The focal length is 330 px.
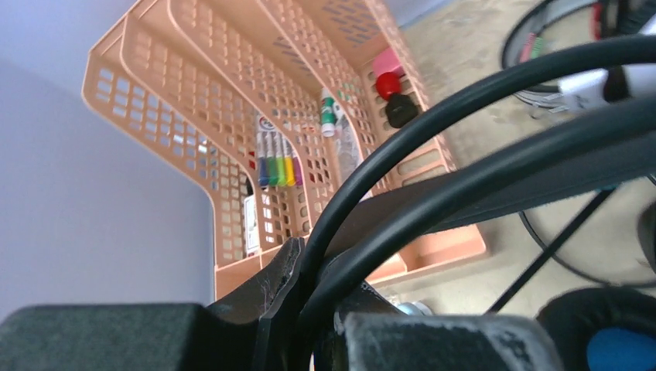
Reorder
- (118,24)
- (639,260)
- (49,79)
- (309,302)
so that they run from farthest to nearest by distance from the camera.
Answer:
(49,79) → (118,24) → (639,260) → (309,302)

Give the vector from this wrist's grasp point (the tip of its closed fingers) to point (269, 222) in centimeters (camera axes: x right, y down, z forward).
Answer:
(-7.8, 2.1, 29.8)

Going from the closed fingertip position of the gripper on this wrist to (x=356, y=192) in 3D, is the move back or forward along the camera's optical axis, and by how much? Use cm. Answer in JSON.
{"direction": "back", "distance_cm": 5.7}

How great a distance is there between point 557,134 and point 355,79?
0.433 m

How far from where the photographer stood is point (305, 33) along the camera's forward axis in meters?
0.369

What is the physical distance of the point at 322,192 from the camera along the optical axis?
17.02 inches

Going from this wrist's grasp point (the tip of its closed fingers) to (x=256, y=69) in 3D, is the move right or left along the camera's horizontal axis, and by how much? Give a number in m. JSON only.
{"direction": "left", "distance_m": 0.087}

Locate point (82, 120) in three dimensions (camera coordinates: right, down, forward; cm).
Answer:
(-40.3, -10.9, 52.9)

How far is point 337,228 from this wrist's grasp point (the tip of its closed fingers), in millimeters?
55

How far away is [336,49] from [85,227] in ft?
1.439

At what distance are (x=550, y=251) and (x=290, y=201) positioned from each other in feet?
1.096

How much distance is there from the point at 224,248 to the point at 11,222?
258 mm

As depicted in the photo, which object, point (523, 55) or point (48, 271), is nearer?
point (523, 55)

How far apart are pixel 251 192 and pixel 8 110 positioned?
0.343m

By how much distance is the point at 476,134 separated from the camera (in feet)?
1.303

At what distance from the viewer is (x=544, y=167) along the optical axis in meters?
0.065

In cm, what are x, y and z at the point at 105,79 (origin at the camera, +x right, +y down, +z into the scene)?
(-28.1, -13.4, 40.6)

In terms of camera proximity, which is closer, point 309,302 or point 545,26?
point 309,302

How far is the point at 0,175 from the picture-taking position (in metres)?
0.418

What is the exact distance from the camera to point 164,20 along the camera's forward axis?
384mm

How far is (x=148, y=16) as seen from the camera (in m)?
0.375

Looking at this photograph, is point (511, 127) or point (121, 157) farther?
point (121, 157)

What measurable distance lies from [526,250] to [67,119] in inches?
25.78

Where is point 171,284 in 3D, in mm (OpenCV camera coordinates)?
(-271, 161, 554)

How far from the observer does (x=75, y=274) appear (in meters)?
0.446

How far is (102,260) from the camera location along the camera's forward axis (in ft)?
1.574

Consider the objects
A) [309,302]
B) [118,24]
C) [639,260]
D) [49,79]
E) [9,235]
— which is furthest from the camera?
[49,79]
